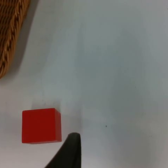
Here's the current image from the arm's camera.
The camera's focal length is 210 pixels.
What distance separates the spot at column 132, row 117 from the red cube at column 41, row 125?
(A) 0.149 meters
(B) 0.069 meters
A

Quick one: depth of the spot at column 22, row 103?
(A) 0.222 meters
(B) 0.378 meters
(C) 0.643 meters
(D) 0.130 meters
B

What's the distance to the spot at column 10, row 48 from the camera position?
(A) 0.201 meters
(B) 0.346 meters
B

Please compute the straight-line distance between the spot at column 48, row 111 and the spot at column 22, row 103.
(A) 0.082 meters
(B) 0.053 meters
A

